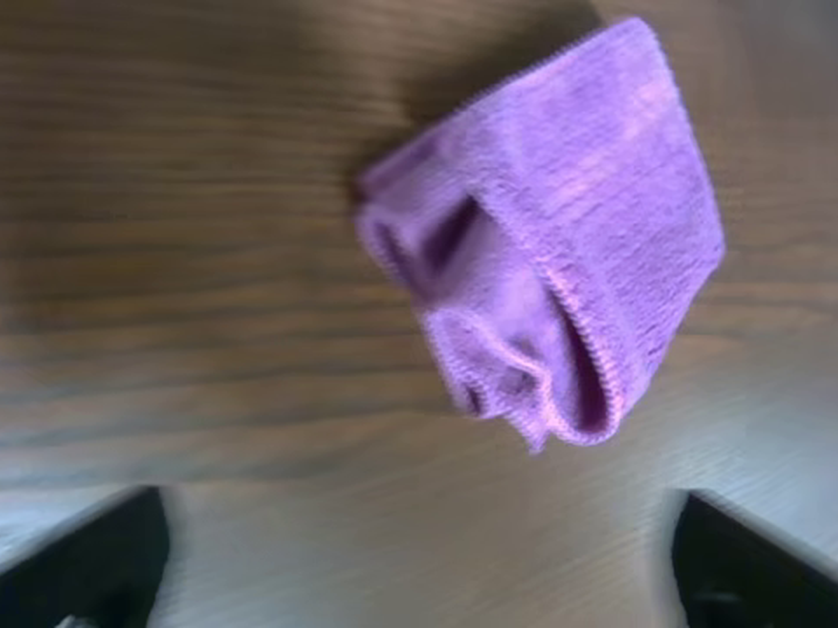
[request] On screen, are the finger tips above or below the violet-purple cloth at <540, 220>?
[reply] below
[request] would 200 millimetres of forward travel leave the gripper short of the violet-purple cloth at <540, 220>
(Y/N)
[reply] N
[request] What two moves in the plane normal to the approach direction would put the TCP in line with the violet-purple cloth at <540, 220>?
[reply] 41 millimetres right / 19 millimetres up
